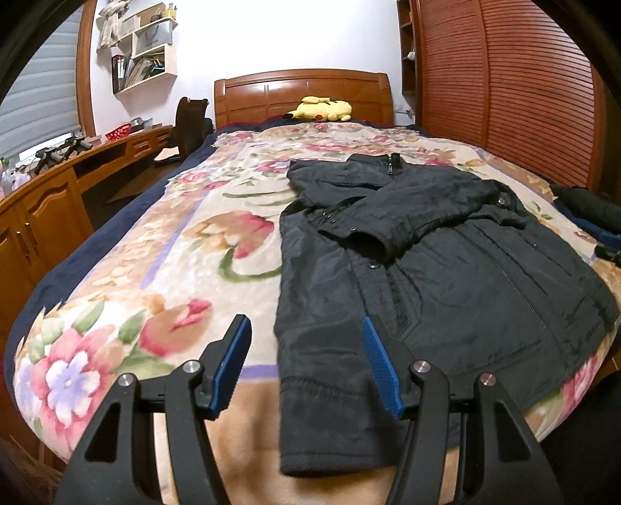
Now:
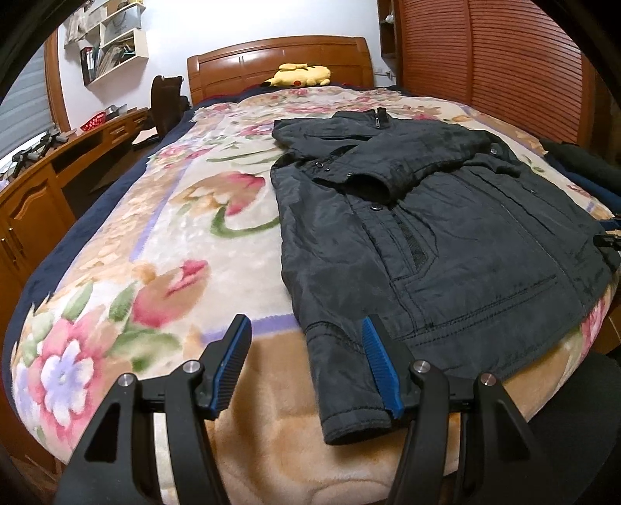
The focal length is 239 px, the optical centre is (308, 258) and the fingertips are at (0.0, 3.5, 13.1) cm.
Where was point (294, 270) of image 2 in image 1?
[283, 327]
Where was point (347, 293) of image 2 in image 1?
[327, 354]
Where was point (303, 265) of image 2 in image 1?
[293, 322]
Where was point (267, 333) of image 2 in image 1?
[254, 379]
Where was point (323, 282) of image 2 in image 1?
[307, 340]
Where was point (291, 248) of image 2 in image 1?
[285, 304]
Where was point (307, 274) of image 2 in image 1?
[295, 332]
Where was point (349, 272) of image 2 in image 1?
[333, 334]
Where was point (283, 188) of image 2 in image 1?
[287, 240]
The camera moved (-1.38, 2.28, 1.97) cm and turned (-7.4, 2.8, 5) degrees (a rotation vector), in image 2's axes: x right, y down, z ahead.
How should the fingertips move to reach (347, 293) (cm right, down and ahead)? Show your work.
In image 1: (327, 354)
Lens distortion: small
Without the rotation = (327, 354) rotated by (7.4, -2.8, -5) degrees = (321, 318)
Parallax in x = 321 - 347 = -26 px
Pixels from centre = 321 - 308 = 13 px
Depth = (focal length * move right - pixels from centre * move ahead) / parallax = (239 * (-1.38) - 13 * 1.97) / (-26) = (-329.82 - 25.61) / (-26) = -355.43 / (-26) = 13.7 cm
Right of the camera = (x - centre x) * depth / focal length = (347 - 308) * 13.7 / 239 = 2.2 cm
Down from the camera = (y - centre y) * depth / focal length = (293 - 258) * 13.7 / 239 = 2.0 cm
Offset = (right, down, depth) - fingertips = (2.2, 2.0, 13.7) - (0.0, 3.5, 13.1) = (2.2, -1.5, 0.6) cm
Would the fingertips close on that exact spot? maybe
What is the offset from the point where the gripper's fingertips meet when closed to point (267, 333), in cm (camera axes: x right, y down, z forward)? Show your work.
In image 1: (254, 379)
Lens distortion: too large to triangulate
Estimated depth ≈ 13.8 cm
Right of the camera ≈ -2.5 cm
Down from the camera ≈ 4.5 cm
Offset = (right, down, depth) - fingertips = (-2.5, 4.5, 13.8) - (0.0, 3.5, 13.1) = (-2.5, 1.0, 0.7) cm
Would the fingertips close on that exact spot? maybe
